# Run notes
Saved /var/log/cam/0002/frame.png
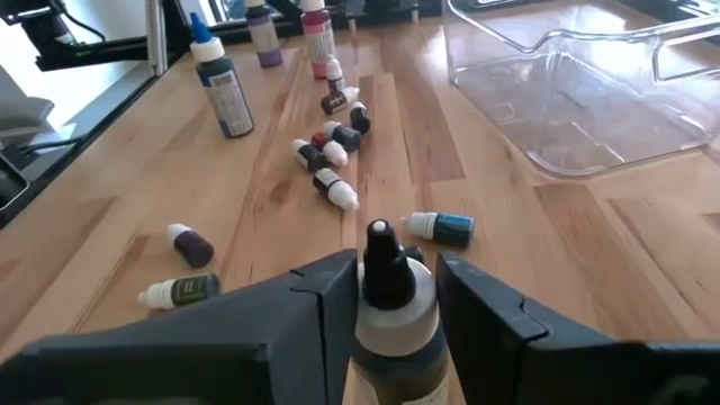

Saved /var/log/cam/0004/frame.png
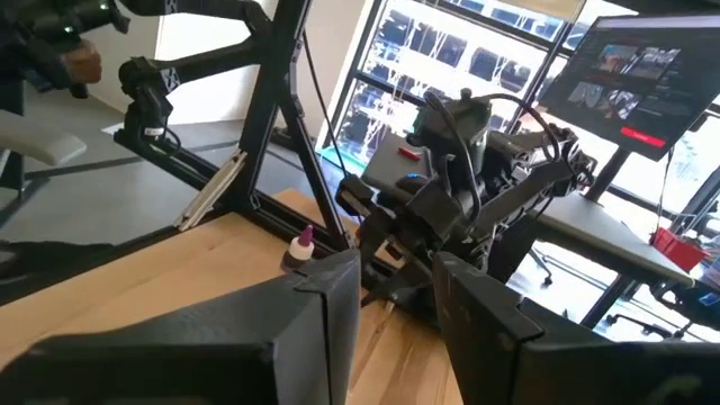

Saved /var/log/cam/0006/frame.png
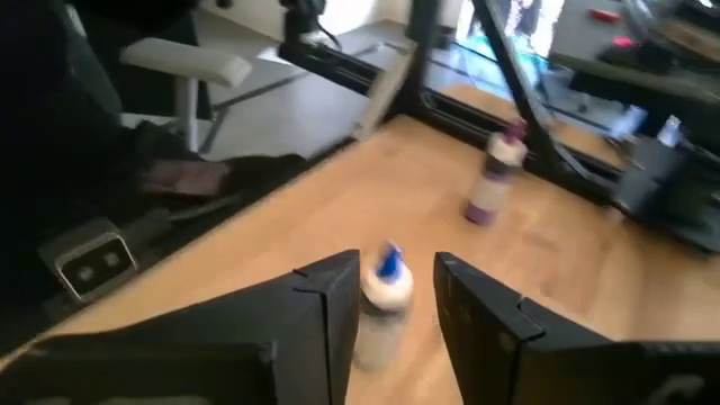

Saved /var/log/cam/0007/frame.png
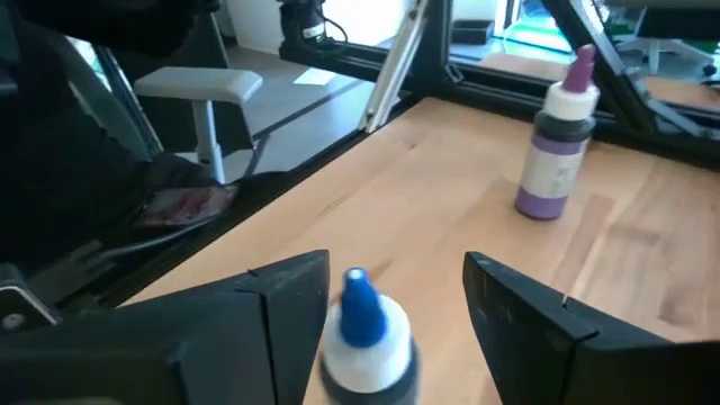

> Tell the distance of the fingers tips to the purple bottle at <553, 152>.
Approximately 17.7 centimeters.
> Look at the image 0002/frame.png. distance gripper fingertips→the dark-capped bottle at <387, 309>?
Approximately 1.7 centimeters.
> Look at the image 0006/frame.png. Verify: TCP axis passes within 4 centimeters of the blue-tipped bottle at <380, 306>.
No.
